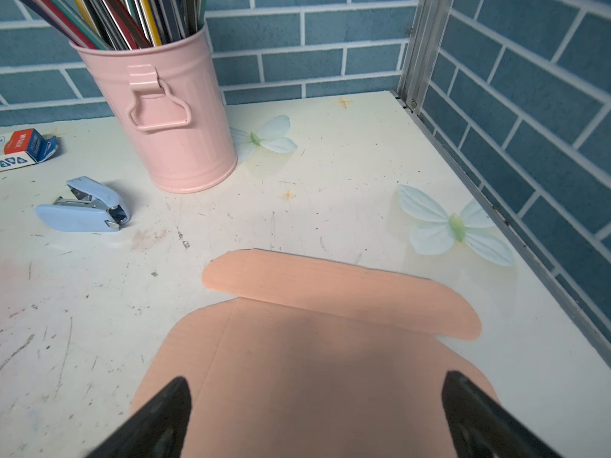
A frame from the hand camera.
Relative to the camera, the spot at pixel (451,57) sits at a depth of 365mm.
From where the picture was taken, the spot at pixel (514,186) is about 289mm away.
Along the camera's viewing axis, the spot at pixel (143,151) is 238mm out.
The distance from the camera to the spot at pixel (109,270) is 212mm.
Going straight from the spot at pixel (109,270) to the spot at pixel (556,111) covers 415mm.
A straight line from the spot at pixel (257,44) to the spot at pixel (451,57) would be 270mm long.
